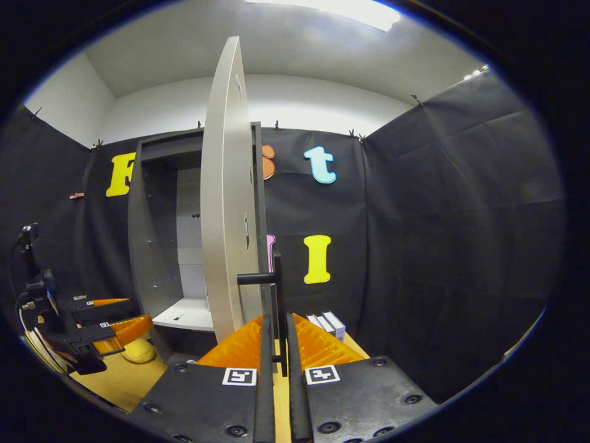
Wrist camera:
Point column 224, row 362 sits 67 mm from the camera.
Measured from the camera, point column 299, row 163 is 1109 mm away.
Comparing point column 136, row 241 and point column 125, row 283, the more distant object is point column 125, row 283.
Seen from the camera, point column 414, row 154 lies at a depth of 847 mm.
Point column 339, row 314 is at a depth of 1058 mm.
